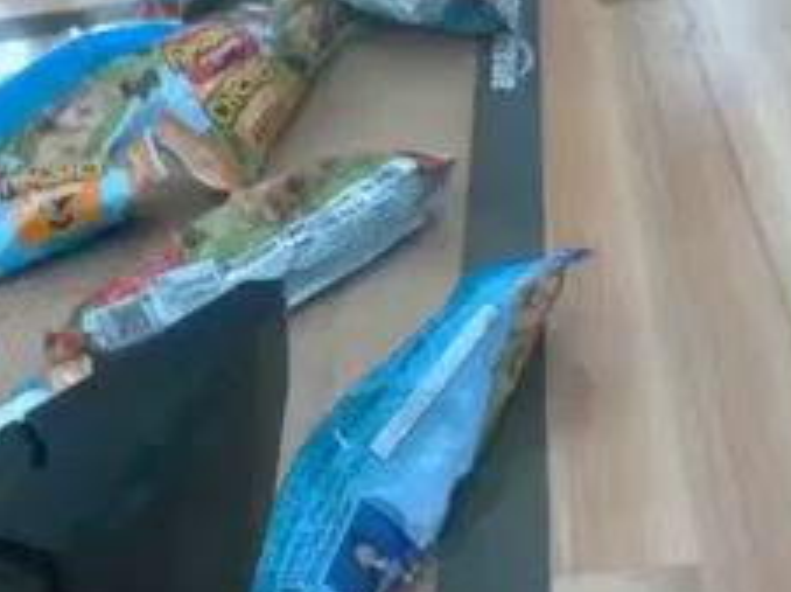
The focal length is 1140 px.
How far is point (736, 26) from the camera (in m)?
0.430
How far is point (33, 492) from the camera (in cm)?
6.5
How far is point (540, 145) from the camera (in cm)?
38.4
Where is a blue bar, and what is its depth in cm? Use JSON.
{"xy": [390, 422], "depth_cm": 25.7}
